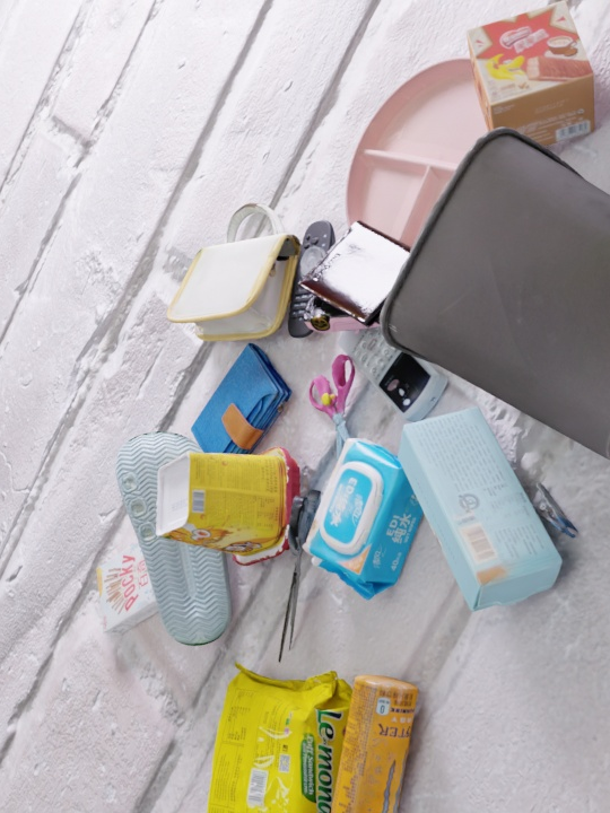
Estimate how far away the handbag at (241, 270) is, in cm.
121.9
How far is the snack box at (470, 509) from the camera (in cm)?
88.8
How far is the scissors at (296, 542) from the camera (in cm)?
103.3
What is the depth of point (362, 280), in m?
1.03
